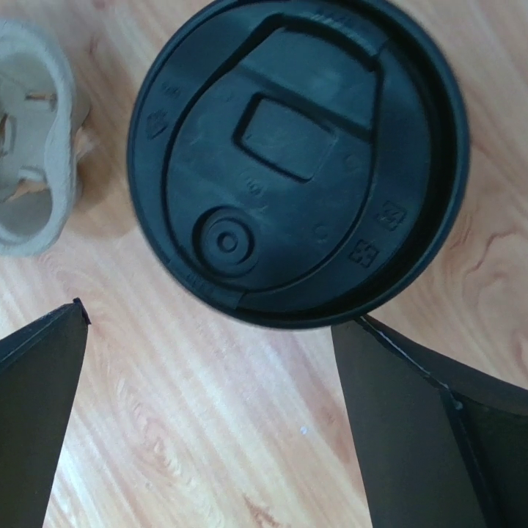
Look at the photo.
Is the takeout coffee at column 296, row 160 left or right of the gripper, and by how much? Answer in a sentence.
To be in line with the takeout coffee at column 296, row 160, the fingertips should slide 21 mm right.
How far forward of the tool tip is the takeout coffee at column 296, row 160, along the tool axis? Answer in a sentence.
The along-axis distance from the fingertips to the takeout coffee at column 296, row 160 works out to 5 mm.
